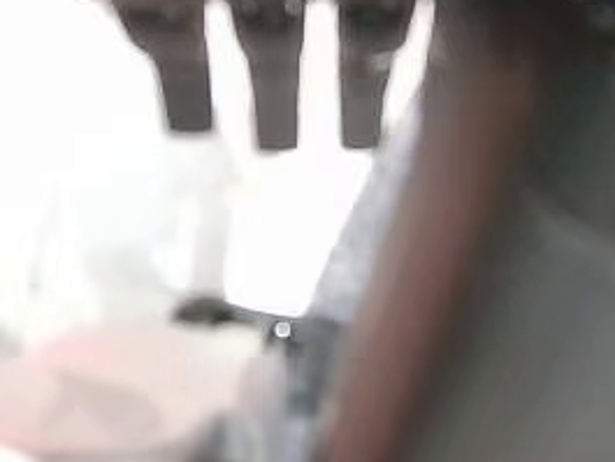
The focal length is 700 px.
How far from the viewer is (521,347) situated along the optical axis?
0.058 metres

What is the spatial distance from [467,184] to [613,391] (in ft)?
0.070

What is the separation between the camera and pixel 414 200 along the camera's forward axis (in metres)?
0.069

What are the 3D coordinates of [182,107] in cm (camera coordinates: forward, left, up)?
(16.8, 3.0, 2.9)

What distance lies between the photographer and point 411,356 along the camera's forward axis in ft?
0.222

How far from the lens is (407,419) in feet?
0.232

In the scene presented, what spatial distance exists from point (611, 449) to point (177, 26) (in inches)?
4.20

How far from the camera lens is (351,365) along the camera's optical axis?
0.084 metres

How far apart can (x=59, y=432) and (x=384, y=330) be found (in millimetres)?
131

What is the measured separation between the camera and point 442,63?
6.8 centimetres

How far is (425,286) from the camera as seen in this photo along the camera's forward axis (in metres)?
0.064

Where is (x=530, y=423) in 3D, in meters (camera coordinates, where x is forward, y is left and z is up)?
(0.063, -0.020, -0.017)

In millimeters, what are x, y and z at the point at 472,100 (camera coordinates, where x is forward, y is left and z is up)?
(60, -14, 11)

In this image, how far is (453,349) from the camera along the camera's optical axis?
2.45 inches

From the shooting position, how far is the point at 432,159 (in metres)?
0.066
